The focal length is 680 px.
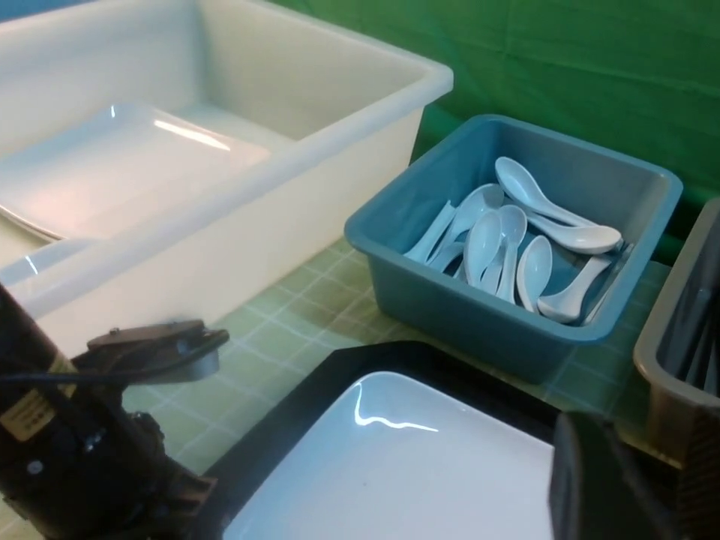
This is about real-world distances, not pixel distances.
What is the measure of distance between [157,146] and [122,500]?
560mm

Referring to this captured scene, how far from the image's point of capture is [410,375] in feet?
1.768

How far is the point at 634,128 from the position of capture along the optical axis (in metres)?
0.671

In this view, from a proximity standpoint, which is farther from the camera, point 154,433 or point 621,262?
point 621,262

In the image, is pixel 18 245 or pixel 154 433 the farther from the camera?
pixel 18 245

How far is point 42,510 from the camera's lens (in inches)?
12.05

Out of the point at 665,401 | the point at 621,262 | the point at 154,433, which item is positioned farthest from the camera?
the point at 621,262

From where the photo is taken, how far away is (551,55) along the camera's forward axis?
68.9cm

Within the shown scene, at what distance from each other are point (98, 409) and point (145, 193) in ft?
1.460

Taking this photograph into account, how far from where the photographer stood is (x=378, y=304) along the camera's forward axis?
613mm

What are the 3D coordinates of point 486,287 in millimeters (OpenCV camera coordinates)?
(117, 16, 626)

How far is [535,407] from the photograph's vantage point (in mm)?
521

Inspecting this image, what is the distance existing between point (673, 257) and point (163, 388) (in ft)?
1.680

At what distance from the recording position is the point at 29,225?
0.666 metres

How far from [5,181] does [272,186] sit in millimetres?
355

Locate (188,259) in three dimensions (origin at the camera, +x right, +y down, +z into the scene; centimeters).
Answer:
(-12.7, -0.7, 51.6)

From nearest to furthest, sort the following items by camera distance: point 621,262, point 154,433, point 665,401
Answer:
point 154,433 → point 665,401 → point 621,262

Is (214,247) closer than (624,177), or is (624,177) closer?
(214,247)

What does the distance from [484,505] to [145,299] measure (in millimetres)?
280

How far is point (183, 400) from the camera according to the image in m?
0.529

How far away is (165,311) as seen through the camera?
0.529 m

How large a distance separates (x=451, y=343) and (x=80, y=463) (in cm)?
34.0

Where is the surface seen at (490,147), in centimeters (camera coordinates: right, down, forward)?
(14.3, -13.4, 74.1)
